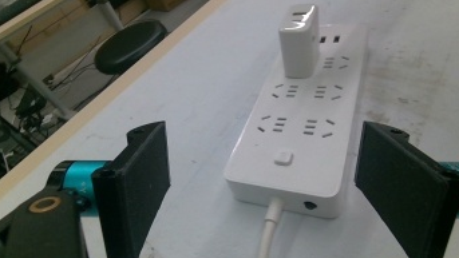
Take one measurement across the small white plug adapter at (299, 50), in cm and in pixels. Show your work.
Physical size: about 6.6 cm
Endpoints: (299, 4), (299, 78)
Apparent size = 78 - 4 = 74 px
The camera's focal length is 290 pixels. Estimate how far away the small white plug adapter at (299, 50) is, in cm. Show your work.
Depth = focal length * physical size / apparent size = 290 * 6.6 / 74 = 25.9 cm
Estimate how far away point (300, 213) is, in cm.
21.3
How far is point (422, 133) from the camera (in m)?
0.230
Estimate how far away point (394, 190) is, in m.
0.087
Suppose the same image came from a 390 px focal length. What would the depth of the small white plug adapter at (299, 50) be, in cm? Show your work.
Depth = focal length * physical size / apparent size = 390 * 6.6 / 74 = 34.8 cm
